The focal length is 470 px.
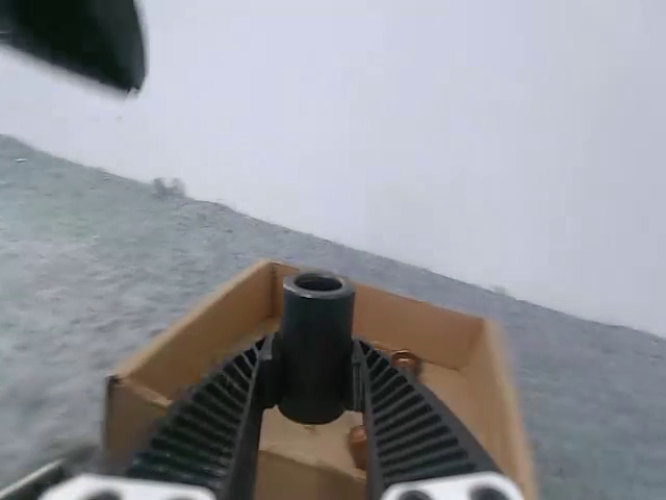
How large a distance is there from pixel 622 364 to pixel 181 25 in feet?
1.48

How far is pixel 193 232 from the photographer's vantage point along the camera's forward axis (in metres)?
0.41

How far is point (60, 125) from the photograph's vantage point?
521 mm

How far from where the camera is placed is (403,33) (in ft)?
1.20

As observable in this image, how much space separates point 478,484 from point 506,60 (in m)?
0.34

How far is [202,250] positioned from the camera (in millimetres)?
377

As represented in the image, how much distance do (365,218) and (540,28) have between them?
19.8cm

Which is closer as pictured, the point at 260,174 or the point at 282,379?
the point at 282,379

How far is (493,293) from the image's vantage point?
39.2 cm

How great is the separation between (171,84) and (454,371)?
36.4cm

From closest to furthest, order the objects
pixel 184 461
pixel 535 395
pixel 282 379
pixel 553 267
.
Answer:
1. pixel 184 461
2. pixel 282 379
3. pixel 535 395
4. pixel 553 267

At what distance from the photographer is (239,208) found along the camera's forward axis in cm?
47.4

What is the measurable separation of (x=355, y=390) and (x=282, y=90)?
35.4cm

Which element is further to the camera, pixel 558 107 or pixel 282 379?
pixel 558 107

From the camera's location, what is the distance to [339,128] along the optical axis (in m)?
0.41

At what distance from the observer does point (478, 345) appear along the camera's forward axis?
0.924 feet

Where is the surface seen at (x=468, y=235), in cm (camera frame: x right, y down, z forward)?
(11.9, -0.9, 40.2)

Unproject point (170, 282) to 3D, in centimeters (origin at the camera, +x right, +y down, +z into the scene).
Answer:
(-11.0, 2.5, 32.4)

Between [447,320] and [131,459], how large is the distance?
9.12 inches

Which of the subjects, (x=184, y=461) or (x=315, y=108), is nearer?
(x=184, y=461)

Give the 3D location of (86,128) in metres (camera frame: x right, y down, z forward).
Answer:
(-0.262, -0.127, 0.508)

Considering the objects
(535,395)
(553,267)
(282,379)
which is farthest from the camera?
(553,267)

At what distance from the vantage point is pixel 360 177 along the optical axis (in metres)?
0.42
